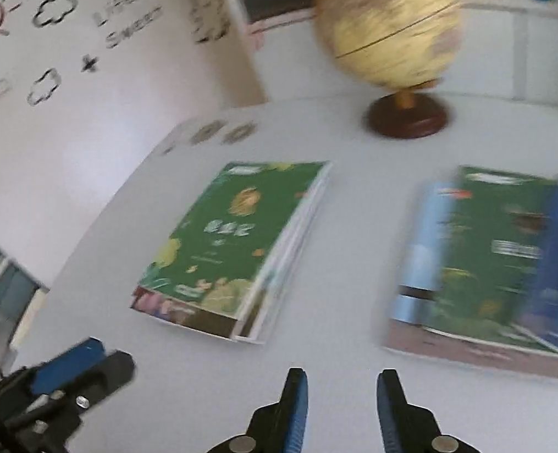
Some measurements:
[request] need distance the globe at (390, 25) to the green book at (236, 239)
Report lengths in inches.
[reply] Straight line: 11.7 in.
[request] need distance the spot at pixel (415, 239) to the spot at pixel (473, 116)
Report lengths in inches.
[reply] Straight line: 11.1 in.
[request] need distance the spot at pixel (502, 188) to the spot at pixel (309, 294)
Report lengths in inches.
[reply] Straight line: 9.6 in.
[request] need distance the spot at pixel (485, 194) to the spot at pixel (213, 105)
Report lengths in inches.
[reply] Straight line: 78.5 in.
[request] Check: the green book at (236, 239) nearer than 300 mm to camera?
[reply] Nope
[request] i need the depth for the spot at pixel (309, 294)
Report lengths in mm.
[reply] 330 mm.
